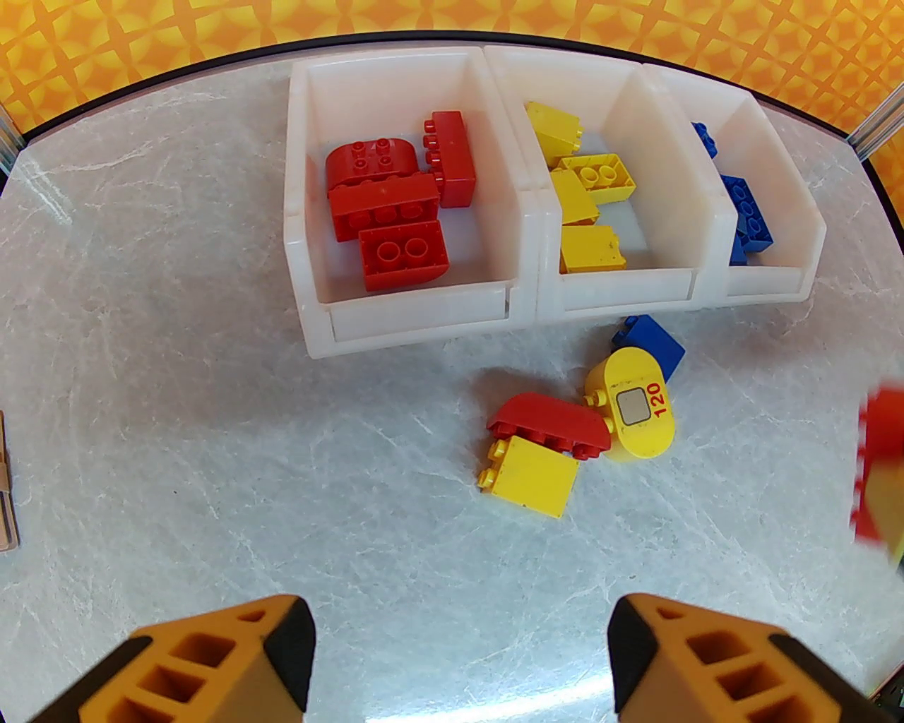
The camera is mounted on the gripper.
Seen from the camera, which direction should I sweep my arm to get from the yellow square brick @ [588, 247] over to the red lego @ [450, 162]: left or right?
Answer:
Left
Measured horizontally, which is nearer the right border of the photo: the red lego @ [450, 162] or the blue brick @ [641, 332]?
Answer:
The blue brick
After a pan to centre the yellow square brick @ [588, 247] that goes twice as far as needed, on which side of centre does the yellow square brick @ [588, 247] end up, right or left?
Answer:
Left
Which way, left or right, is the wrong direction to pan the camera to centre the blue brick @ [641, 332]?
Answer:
Left
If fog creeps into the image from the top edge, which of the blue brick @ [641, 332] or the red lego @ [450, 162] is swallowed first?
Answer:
The red lego
